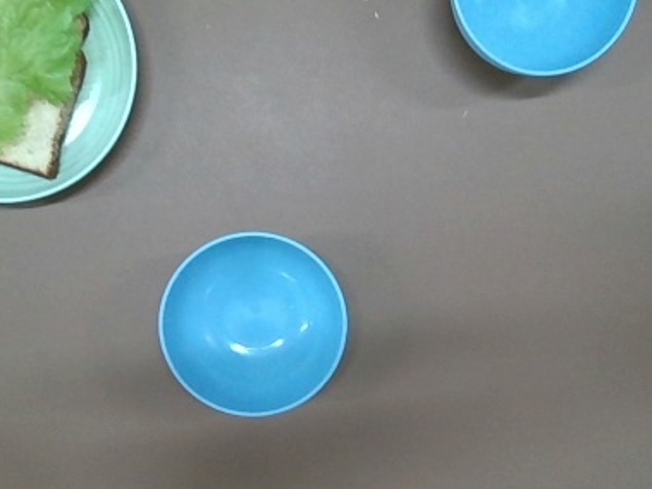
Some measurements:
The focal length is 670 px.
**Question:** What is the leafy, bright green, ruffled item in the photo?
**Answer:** It is a piece of lettuce.

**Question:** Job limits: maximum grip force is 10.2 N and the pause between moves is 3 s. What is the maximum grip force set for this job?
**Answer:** The maximum grip force is 10.2 N.

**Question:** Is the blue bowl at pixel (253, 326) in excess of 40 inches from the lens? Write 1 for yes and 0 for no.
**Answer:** 0

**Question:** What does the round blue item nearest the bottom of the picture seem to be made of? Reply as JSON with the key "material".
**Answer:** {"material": "plastic"}

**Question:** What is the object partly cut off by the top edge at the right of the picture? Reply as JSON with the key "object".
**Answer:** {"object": "bowl"}

